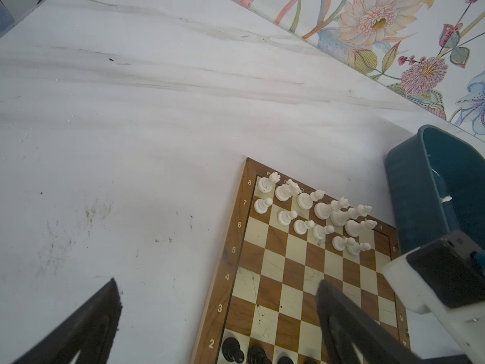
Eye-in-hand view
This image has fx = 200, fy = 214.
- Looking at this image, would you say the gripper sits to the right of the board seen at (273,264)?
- Nope
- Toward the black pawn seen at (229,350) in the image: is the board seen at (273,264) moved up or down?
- Down
